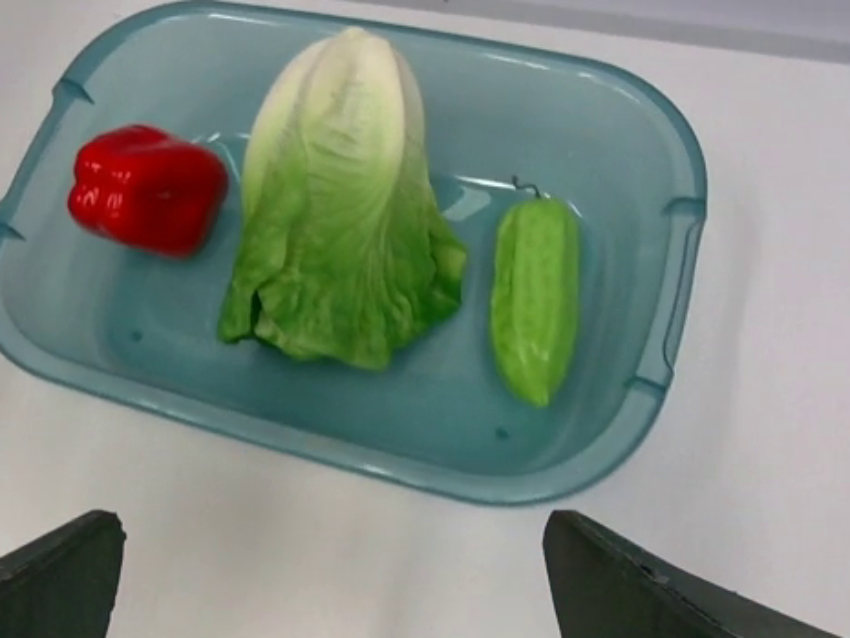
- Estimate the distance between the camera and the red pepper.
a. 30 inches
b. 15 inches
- b
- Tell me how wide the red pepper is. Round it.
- 3 inches.
